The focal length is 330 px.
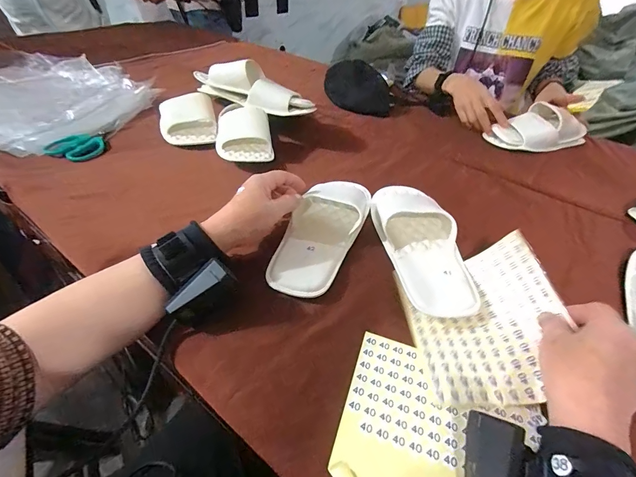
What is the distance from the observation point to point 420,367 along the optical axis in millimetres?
330

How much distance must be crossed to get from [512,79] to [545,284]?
2.702 feet

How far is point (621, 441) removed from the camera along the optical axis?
224 mm

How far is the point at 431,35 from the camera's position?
0.914m

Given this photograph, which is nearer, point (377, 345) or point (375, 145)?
point (377, 345)

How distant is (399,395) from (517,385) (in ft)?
0.378

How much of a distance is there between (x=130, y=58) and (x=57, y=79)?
1.062 ft

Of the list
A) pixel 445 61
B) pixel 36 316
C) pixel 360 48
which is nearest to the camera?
pixel 36 316

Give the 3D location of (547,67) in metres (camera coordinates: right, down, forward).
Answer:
(0.645, -0.482, 0.942)

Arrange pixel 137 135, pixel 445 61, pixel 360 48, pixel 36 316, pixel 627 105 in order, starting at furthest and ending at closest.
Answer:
pixel 360 48
pixel 627 105
pixel 445 61
pixel 137 135
pixel 36 316

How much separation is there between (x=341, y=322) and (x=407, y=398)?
0.101m

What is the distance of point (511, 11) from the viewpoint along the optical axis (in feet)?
2.771

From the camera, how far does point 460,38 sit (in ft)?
2.973

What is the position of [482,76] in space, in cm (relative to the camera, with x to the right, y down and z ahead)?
(45.7, -45.1, 93.2)

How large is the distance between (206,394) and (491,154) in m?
0.711

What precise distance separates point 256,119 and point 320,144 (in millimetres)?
143

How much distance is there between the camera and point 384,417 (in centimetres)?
29.2

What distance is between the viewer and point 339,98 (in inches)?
32.88

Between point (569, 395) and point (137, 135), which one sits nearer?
point (569, 395)

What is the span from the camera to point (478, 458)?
23.4 centimetres

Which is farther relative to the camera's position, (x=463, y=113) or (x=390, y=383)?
(x=463, y=113)

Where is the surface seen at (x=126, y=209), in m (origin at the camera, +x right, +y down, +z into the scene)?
(-0.286, -0.043, 0.501)

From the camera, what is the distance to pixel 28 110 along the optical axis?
0.709 m
